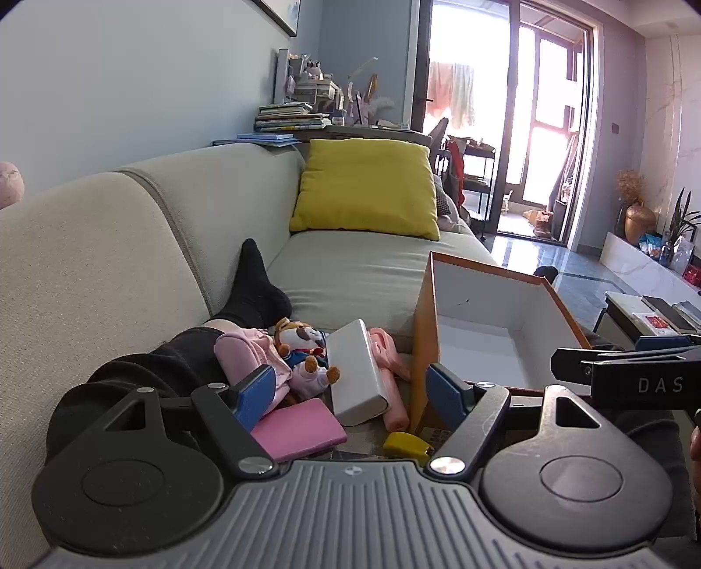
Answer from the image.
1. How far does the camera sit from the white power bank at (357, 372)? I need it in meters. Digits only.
0.369
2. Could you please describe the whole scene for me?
This is a living room with a pale sofa, where someone in dark trousers and black socks is sitting with their legs stretched out around a group of small items and a box. A dark gripper with blue tips is in the foreground. Behind the sofa there is a cluttered desk with stacked books, and a glass door leads to a bright area where fabric is hanging.
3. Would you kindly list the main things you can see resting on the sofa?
I can see a yellow cushion, a small plush toy, a white rectangular object, several pink items, a small yellow object and a large box.
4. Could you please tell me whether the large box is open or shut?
The large box is open, and its white inside looks empty.
